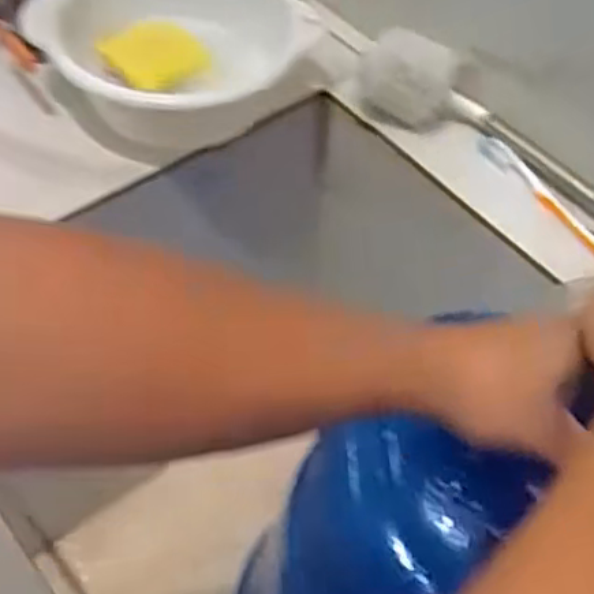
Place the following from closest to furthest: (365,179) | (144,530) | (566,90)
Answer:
(566,90), (365,179), (144,530)

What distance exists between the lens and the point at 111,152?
658 mm

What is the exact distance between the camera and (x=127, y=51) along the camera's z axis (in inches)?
28.49

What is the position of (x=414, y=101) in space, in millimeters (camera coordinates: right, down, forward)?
(103, -171, 700)

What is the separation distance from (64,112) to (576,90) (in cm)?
42.5

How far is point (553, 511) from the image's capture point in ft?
0.866

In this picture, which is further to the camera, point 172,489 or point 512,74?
point 172,489

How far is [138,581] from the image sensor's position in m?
0.863

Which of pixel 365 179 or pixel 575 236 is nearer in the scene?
pixel 575 236

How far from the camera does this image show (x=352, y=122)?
0.704 meters

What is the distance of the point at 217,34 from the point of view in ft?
2.387

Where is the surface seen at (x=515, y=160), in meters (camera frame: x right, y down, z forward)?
(0.187, -0.117, 0.680)

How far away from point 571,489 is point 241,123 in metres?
0.473

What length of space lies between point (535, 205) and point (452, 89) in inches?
4.82

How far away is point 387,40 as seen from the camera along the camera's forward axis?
696mm

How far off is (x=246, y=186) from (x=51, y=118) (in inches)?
6.89

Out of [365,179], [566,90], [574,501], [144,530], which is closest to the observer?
[574,501]

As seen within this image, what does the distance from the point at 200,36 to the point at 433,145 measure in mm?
236

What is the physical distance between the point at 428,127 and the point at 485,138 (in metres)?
0.056

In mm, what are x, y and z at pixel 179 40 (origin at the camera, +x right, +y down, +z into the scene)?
(-105, -230, 720)

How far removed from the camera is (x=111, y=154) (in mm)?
658

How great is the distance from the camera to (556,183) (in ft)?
2.219

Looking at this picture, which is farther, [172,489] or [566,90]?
[172,489]
